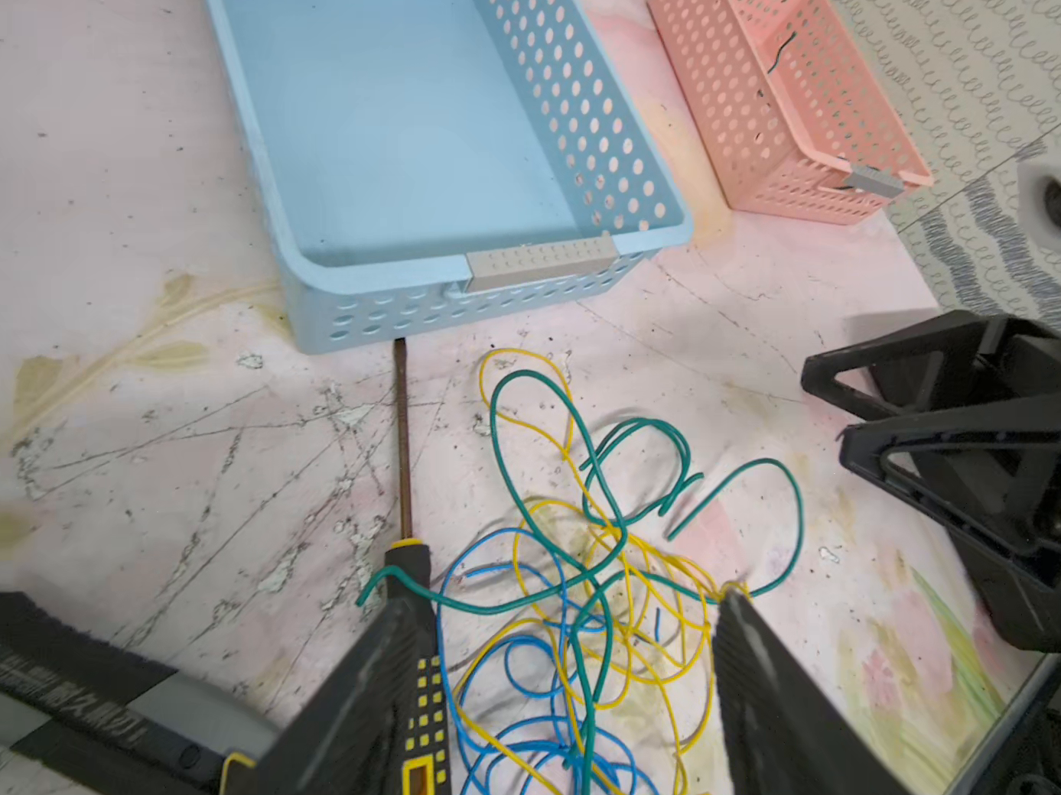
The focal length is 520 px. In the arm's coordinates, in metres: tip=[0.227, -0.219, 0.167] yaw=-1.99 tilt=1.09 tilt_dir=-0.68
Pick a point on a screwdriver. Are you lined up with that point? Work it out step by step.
Screwdriver: at (425, 744)
Going straight down, the gripper lands at: (398, 658)
Offset right in the picture: about 0.008 m
Offset up in the picture: about -0.026 m
Picture right, in the arm's axes = (cos(yaw), sin(yaw)) = (cos(-1.99), sin(-1.99)) = (-0.407, -0.913)
Picture up, in the arm's axes = (-sin(yaw), cos(yaw)) = (0.913, -0.407)
Move = offset right * picture right + offset up * picture up = 0.008 * (-0.407, -0.913) + (-0.026) * (0.913, -0.407) = (-0.027, 0.003) m
New position = tip + move = (0.227, -0.219) + (-0.027, 0.003) = (0.200, -0.216) m
Length of the move = sqrt((-0.027)^2 + 0.003^2) = 0.027 m
Lined up (within 0.02 m)? 0.027 >= 0.02, so no
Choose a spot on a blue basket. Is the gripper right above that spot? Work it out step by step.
Blue basket: at (461, 173)
Going straight down, the gripper lands at: (398, 658)
Offset right in the picture: about -0.005 m, ignoring height (the point only appears right of the landing spot because of the viewpoint)
Offset up in the picture: about 0.253 m
Picture right, in the arm's axes = (cos(yaw), sin(yaw)) = (cos(-1.99), sin(-1.99)) = (-0.407, -0.913)
Picture up, in the arm's axes = (-sin(yaw), cos(yaw)) = (0.913, -0.407)
Move = offset right * picture right + offset up * picture up = -0.005 * (-0.407, -0.913) + 0.253 * (0.913, -0.407) = (0.233, -0.098) m
New position = tip + move = (0.227, -0.219) + (0.233, -0.098) = (0.460, -0.317) m
Length of the move = sqrt(0.233^2 + (-0.098)^2) = 0.253 m
Lined up (within 0.02 m)? 0.253 >= 0.02, so no
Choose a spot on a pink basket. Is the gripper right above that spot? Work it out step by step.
Pink basket: at (813, 154)
Going straight down, the gripper lands at: (398, 658)
Offset right in the picture: about 0.246 m
Offset up in the picture: about 0.315 m
Picture right, in the arm's axes = (cos(yaw), sin(yaw)) = (cos(-1.99), sin(-1.99)) = (-0.407, -0.913)
Picture up, in the arm's axes = (-sin(yaw), cos(yaw)) = (0.913, -0.407)
Move = offset right * picture right + offset up * picture up = 0.246 * (-0.407, -0.913) + 0.315 * (0.913, -0.407) = (0.187, -0.353) m
New position = tip + move = (0.227, -0.219) + (0.187, -0.353) = (0.414, -0.572) m
Length of the move = sqrt(0.187^2 + (-0.353)^2) = 0.399 m
Lined up (within 0.02 m)? 0.399 >= 0.02, so no
